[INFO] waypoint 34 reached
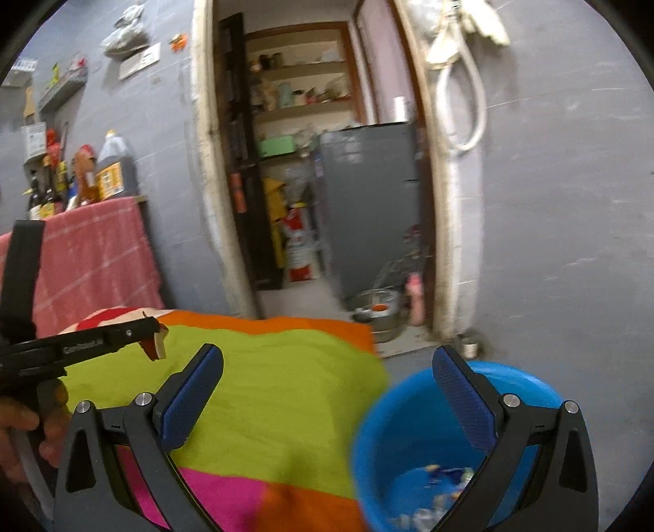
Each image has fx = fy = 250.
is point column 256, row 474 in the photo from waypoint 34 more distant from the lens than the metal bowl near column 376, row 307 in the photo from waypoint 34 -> no
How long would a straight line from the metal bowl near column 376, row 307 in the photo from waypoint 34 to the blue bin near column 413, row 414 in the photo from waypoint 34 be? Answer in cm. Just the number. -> 75.9
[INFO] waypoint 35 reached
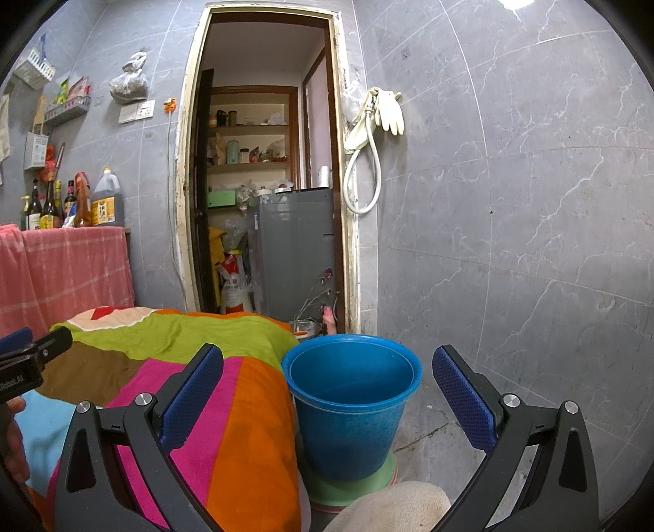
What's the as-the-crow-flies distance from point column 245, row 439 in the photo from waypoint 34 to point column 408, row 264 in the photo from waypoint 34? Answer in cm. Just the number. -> 105.5
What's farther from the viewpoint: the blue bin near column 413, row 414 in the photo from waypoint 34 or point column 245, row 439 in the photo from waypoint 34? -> blue bin near column 413, row 414 in the photo from waypoint 34
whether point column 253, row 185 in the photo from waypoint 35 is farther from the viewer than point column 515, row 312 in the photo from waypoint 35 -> yes
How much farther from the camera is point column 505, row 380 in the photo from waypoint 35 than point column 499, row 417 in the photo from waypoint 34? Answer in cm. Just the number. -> 46.4
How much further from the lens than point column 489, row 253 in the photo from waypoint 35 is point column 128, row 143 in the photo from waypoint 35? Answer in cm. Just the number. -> 11.1
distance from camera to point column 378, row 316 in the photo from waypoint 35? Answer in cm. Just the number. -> 118.5
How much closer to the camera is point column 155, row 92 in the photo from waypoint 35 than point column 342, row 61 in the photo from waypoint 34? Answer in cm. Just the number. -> 81.3
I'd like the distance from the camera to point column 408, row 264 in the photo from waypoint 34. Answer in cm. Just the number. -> 110.9
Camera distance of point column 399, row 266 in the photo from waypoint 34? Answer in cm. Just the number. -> 111.2
